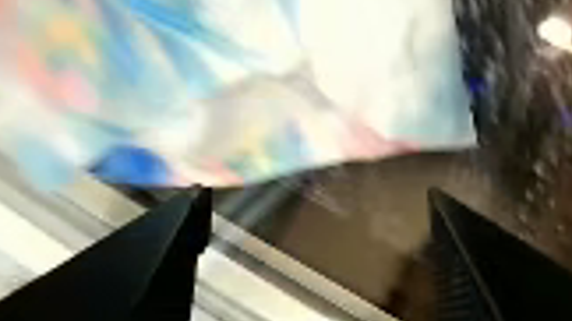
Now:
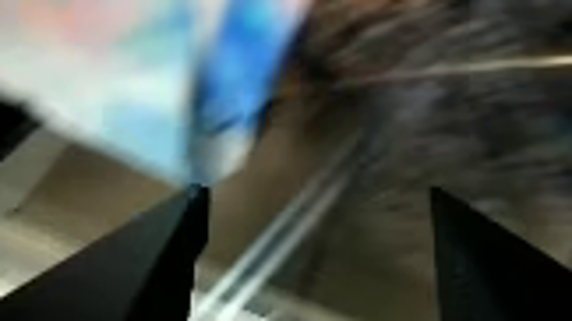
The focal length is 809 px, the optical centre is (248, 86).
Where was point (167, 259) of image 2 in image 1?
on the gripper
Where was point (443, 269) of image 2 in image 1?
on the gripper
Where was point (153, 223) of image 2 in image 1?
on the gripper
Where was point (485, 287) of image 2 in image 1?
on the gripper
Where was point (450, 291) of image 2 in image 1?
on the gripper
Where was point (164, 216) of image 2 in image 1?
on the gripper
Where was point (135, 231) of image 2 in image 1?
on the gripper
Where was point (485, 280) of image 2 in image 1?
on the gripper
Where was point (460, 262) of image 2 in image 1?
on the gripper
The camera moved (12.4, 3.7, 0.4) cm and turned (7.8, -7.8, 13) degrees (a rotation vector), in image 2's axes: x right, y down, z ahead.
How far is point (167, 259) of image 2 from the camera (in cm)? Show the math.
In image 1: it moves with the camera, so can't triangulate
Estimated depth ≈ 13.6 cm
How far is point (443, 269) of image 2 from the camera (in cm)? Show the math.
In image 1: it moves with the camera, so can't triangulate
Estimated depth ≈ 15.3 cm
